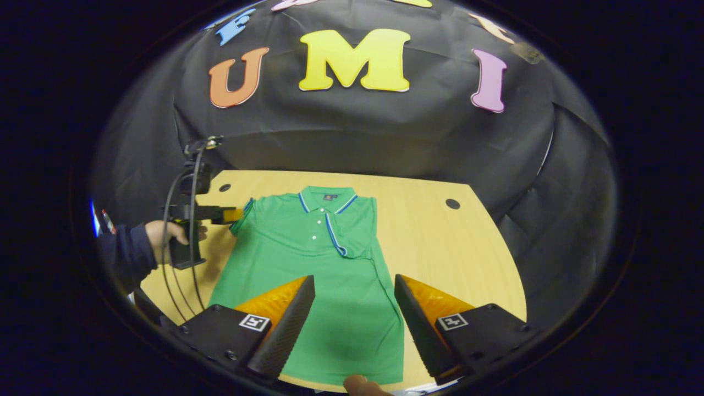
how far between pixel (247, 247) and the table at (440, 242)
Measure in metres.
0.484 metres
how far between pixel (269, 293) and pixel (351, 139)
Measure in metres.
0.571 metres
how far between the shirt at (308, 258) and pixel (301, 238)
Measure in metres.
0.070 metres
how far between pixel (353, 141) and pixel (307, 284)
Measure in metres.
0.550 metres
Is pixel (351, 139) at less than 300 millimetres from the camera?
no
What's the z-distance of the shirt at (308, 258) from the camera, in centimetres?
35.7 centimetres
